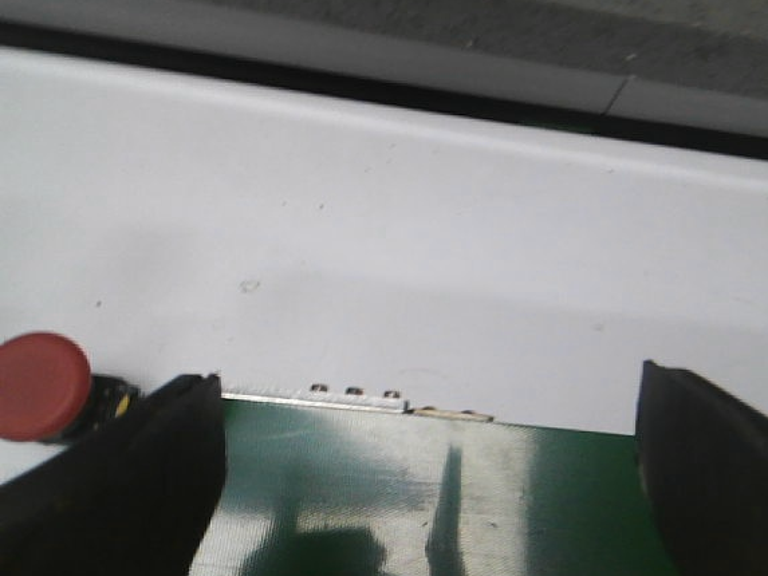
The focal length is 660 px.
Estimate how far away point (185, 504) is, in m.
0.09
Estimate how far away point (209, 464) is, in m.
0.10
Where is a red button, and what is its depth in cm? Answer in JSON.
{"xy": [46, 378], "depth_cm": 23.2}
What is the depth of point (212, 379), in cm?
10.5
